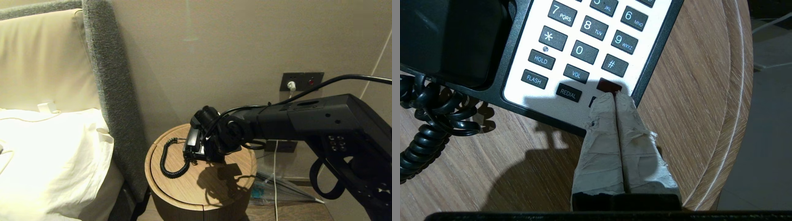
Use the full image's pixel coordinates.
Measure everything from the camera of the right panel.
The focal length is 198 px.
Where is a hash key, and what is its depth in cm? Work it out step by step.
Pixel: (615, 65)
Edges: (604, 60), (625, 70)
Span in pixels = sqrt((625 - 604)^2 + (70 - 60)^2) = 23 px
Real span ≈ 1.5 cm
Depth = focal length * real span / span in pixels = 198 * 1.5 / 23 = 12.9 cm
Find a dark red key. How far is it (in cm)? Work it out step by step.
Pixel: (609, 85)
Edges: (598, 82), (618, 90)
Span in pixels = sqrt((618 - 598)^2 + (90 - 82)^2) = 22 px
Real span ≈ 1.4 cm
Depth = focal length * real span / span in pixels = 198 * 1.4 / 22 = 12.6 cm
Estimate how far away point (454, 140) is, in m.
0.144
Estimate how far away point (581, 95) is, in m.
0.123
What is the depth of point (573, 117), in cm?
12.6
